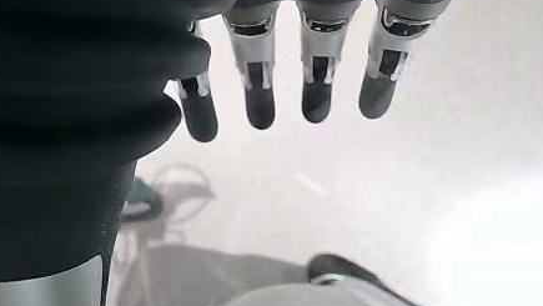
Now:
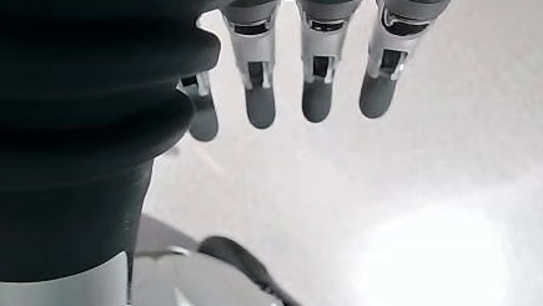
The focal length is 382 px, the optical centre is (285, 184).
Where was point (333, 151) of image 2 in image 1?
[415, 149]
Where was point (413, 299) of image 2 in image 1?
[532, 282]
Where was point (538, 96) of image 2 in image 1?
out of view
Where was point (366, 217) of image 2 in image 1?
[463, 208]
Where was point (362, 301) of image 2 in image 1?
[478, 293]
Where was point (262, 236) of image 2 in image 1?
[362, 244]
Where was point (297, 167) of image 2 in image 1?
[382, 172]
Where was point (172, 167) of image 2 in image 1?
[264, 195]
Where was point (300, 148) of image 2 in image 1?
[381, 152]
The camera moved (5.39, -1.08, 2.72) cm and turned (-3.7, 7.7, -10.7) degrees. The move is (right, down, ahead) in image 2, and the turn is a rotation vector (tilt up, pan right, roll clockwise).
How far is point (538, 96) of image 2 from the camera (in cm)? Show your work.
Match in image 1: out of view, so can't triangulate
Estimated depth ≈ 54.2 cm
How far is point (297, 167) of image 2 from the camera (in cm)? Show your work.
Match in image 1: (382, 172)
Lens distortion: small
Without the rotation = (382, 172) rotated by (3.7, -7.7, 10.7) degrees = (332, 161)
Shift in x = 332 − 297 = 35 px
Pixels from centre = 332 − 285 = 47 px
Depth = (focal length × move right − pixels from centre × move ahead) / shift = (382 × 5.39 − 47 × 2.72) / 35 = (2058.98 − 127.84) / 35 = 1931.14 / 35 = 55.2 cm
